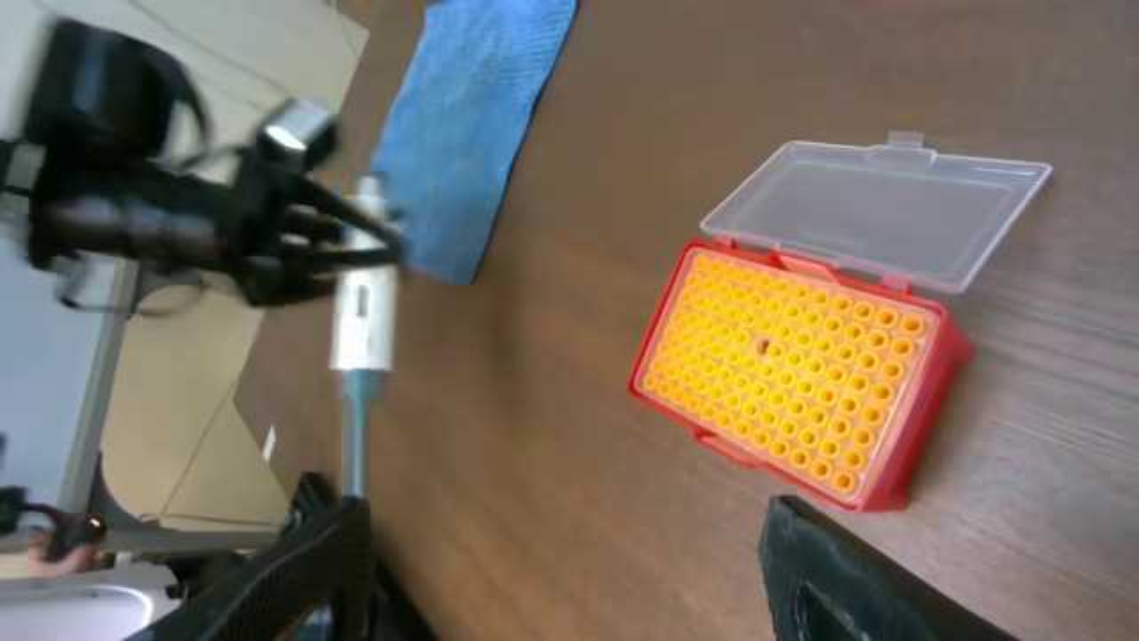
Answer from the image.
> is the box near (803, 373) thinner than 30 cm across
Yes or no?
yes
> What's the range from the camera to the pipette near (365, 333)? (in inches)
about 13.8 in
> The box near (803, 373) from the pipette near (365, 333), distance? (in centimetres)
about 24.5 cm
